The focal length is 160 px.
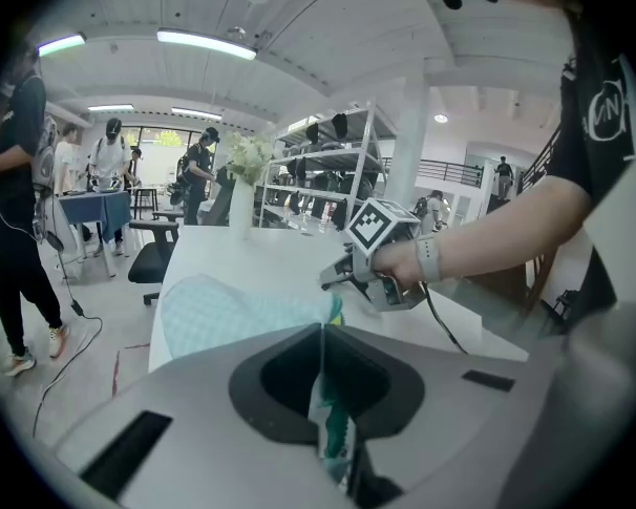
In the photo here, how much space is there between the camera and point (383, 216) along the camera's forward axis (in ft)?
0.684

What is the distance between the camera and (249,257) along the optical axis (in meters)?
0.381

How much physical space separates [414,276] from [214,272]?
13.71 inches

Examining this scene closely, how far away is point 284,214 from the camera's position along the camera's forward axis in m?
2.117

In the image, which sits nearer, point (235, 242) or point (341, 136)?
point (235, 242)

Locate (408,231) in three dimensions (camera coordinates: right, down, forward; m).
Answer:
(0.135, -0.034, 0.215)

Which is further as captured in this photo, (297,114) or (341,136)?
(297,114)

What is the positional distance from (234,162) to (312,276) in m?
0.367

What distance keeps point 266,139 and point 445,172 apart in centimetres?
693.4

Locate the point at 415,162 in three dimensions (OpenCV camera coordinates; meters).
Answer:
(0.980, -0.929, 1.309)

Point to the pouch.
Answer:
(224, 312)

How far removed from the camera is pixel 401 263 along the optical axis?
0.670 ft

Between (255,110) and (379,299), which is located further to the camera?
(255,110)

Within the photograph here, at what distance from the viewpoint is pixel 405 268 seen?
0.201 m

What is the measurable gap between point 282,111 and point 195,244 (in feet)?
13.920

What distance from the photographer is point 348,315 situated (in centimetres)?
25.9

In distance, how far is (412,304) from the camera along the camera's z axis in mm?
212

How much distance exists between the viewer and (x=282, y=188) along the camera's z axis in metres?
2.089
